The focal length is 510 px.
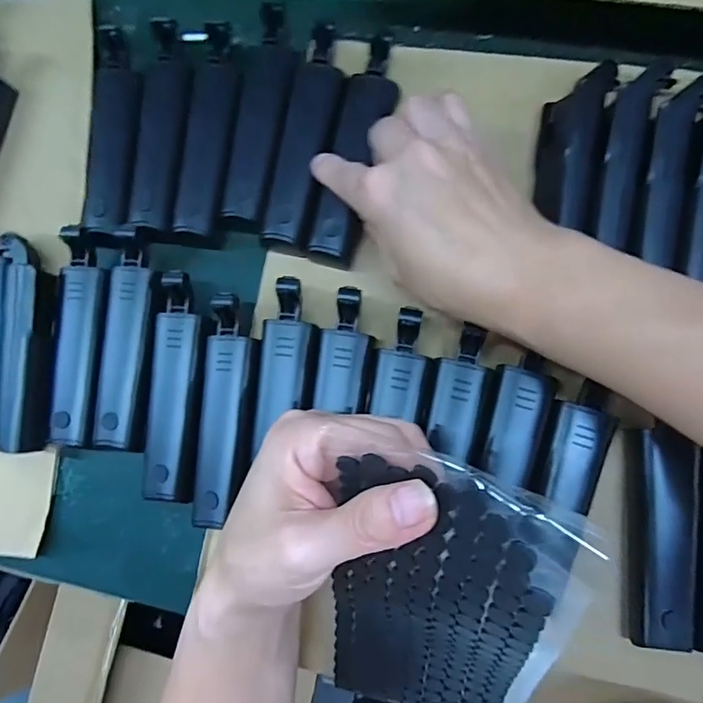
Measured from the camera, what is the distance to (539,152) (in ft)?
1.003

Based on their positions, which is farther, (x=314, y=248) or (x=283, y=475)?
(x=314, y=248)

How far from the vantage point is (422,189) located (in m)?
0.230

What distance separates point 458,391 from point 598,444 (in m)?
0.079

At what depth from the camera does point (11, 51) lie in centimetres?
36.1

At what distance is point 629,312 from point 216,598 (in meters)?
0.213

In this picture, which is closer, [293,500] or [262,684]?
[293,500]

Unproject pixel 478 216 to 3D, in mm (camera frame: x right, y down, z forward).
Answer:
(56, -59, 224)

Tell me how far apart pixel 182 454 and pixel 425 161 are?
0.214 metres

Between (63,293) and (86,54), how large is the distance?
0.173 metres

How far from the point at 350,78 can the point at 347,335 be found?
0.520ft

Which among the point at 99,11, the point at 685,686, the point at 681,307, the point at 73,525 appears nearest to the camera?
the point at 681,307

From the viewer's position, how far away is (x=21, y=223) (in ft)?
1.145

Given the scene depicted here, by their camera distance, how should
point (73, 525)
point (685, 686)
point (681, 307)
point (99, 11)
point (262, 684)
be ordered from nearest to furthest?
point (681, 307) → point (262, 684) → point (685, 686) → point (73, 525) → point (99, 11)

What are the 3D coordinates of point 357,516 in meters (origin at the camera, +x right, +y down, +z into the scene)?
(0.002, 0.062, 0.192)

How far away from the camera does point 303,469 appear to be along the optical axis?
0.209 metres

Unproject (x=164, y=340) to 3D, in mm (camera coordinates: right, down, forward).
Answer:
(-115, -7, 312)

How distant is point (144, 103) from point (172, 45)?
4.1 centimetres

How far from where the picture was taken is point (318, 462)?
0.209 m

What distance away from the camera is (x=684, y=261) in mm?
271

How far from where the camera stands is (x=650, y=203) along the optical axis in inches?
10.75

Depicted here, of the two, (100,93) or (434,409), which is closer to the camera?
(434,409)

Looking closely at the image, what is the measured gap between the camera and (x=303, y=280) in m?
0.323
